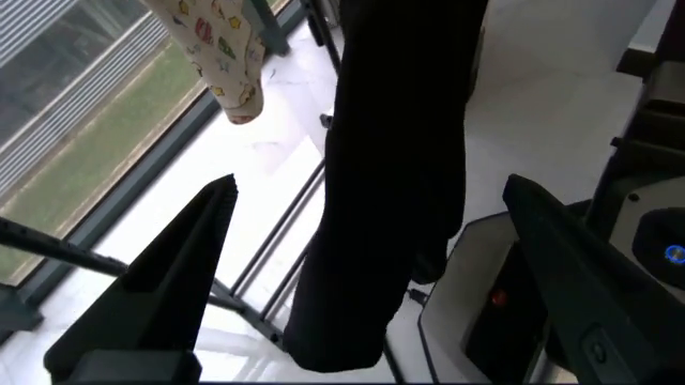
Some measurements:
Of the point at [442, 326] and the point at [250, 329], which has the smaller depth?
1: the point at [442, 326] 2: the point at [250, 329]
1

Find how much deeper the point at [27, 77] is than the point at [435, 328] in this image.
1: 20.2 cm 2: 37.1 cm
2

Work out how far the point at [621, 48] is from the camera's viewpoint.
1: 114.3 cm 2: 59.1 cm 3: 30.6 cm
1

If I'm looking through this camera, how far away is the point at [488, 211]?
1: 101.7 cm 2: 53.8 cm
1

